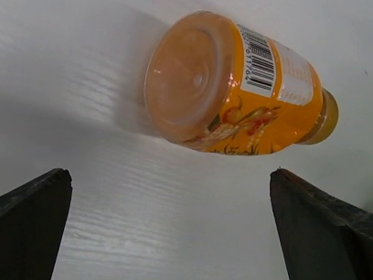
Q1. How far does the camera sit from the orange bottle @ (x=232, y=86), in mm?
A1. 144

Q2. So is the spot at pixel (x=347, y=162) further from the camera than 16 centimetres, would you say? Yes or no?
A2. Yes

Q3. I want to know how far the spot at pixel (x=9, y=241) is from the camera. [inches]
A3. 4

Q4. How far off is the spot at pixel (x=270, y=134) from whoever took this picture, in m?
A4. 0.19

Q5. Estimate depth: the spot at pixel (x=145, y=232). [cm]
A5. 21

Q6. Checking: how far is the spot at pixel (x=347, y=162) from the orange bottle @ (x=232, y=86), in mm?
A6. 191

